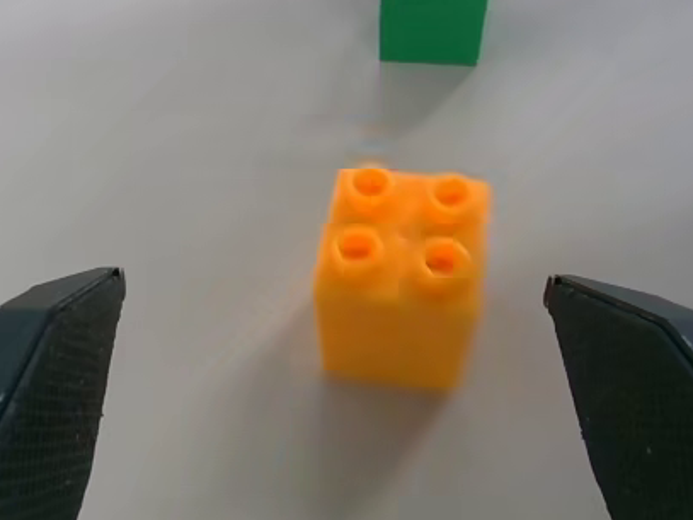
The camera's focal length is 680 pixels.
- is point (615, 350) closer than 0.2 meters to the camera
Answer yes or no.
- Yes
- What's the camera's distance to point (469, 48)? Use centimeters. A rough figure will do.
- Approximately 21 centimeters
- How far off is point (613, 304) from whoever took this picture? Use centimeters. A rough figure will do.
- Approximately 9 centimeters
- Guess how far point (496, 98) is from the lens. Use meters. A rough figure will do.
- Approximately 0.21 meters
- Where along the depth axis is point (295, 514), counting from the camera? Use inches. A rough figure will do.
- Approximately 5 inches
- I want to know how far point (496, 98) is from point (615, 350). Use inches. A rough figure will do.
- Approximately 5 inches
